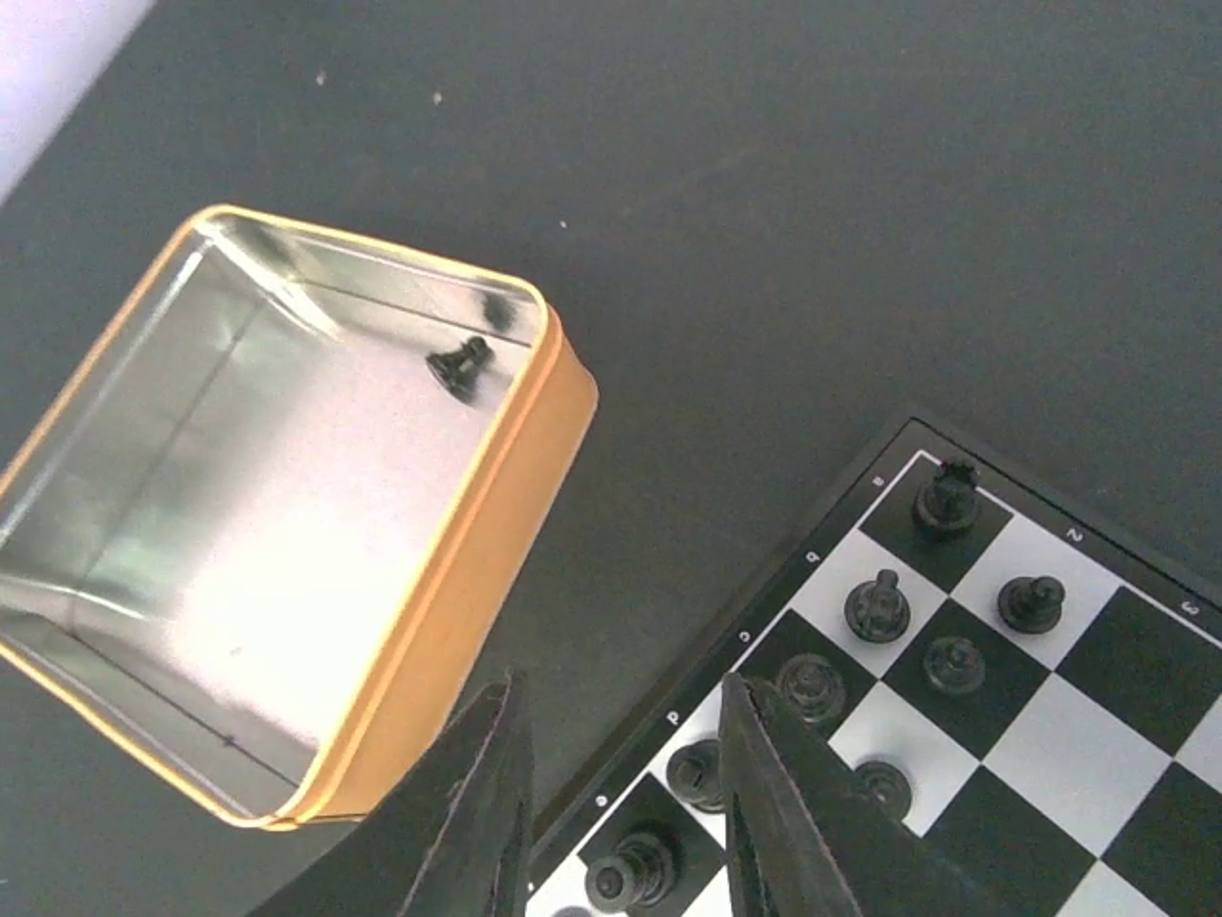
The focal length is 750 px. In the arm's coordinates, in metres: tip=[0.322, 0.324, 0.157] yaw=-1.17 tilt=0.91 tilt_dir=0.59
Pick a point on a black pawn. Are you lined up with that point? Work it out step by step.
Black pawn: at (875, 606)
Spot straight below the gripper: (737, 770)
Offset right in the picture ≈ 0.042 m
Offset up in the picture ≈ 0.039 m
Picture right, in the arm's axes = (cos(yaw), sin(yaw)) = (cos(-1.17), sin(-1.17)) = (0.390, -0.921)
Picture up, in the arm's axes = (-sin(yaw), cos(yaw)) = (0.921, 0.390)
Move = offset right × picture right + offset up × picture up = 0.042 × (0.390, -0.921) + 0.039 × (0.921, 0.390) = (0.052, -0.023) m
New position = tip + move = (0.322, 0.324) + (0.052, -0.023) = (0.374, 0.301) m
Length of the move = √(0.052² + (-0.023)²) = 0.057 m
Lined up (within 0.02 m)? 0.057 ≥ 0.02, so no
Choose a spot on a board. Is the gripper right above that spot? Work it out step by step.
Board: at (1066, 782)
Spot straight below the gripper: (737, 770)
Offset right in the picture ≈ 0.084 m
Offset up in the picture ≈ -0.004 m
Picture right, in the arm's axes = (cos(yaw), sin(yaw)) = (cos(-1.17), sin(-1.17)) = (0.390, -0.921)
Picture up, in the arm's axes = (-sin(yaw), cos(yaw)) = (0.921, 0.390)
Move = offset right × picture right + offset up × picture up = 0.084 × (0.390, -0.921) + (-0.004) × (0.921, 0.390) = (0.029, -0.079) m
New position = tip + move = (0.322, 0.324) + (0.029, -0.079) = (0.351, 0.245) m
Length of the move = √(0.029² + (-0.079)²) = 0.084 m
Lined up (within 0.02 m)? 0.084 ≥ 0.02, so no
